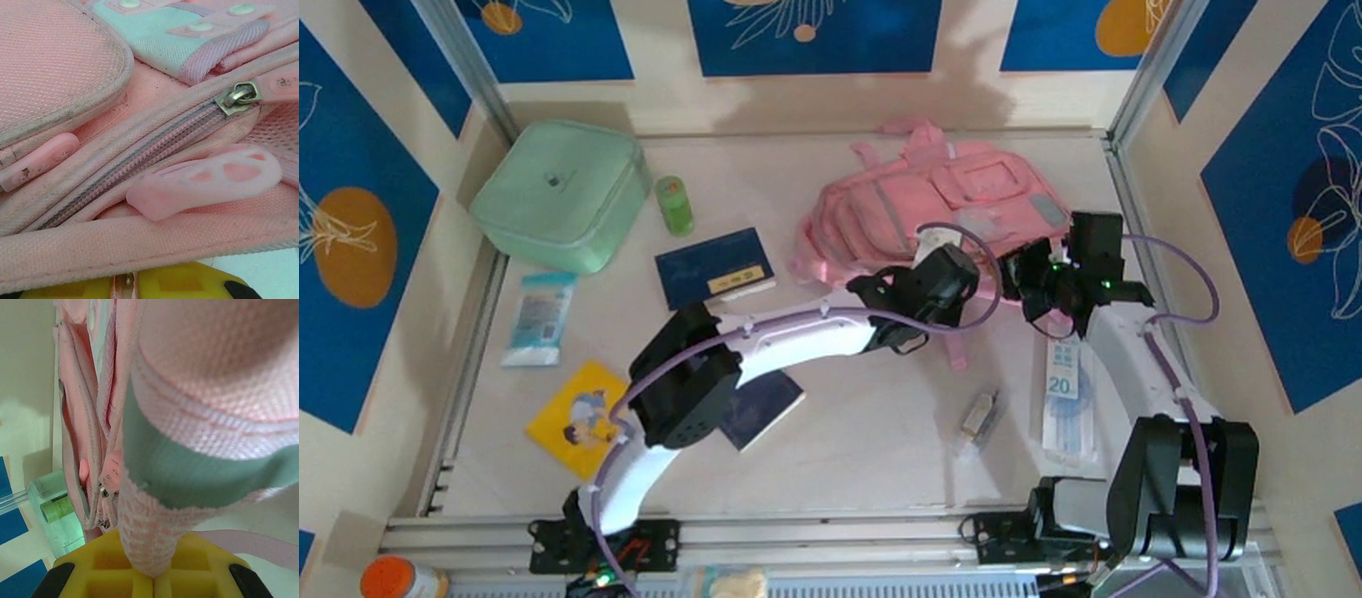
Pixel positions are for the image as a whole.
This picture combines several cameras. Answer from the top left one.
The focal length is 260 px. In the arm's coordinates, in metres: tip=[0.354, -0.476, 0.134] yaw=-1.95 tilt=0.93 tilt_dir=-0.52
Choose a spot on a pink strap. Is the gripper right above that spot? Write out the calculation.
Pink strap: pixel (104, 249)
Spot straight below the gripper: (122, 255)
Gap right in the image ≈ -0.009 m
Gap up in the image ≈ -0.001 m
Image right, in the arm's axes = (cos(yaw), sin(yaw)) = (cos(-1.95), sin(-1.95)) = (-0.370, -0.929)
Image up, in the arm's axes = (-sin(yaw), cos(yaw)) = (0.929, -0.370)
Move = gap right * image right + gap up * image up = -0.009 * (-0.370, -0.929) + (-0.001) * (0.929, -0.370) = (0.002, 0.009) m
Target = tip + move = (0.354, -0.476) + (0.002, 0.009) = (0.356, -0.467) m
Distance to move = sqrt(0.002^2 + 0.009^2) = 0.009 m
Lined up (within 0.02 m)? 0.009 < 0.02, so yes
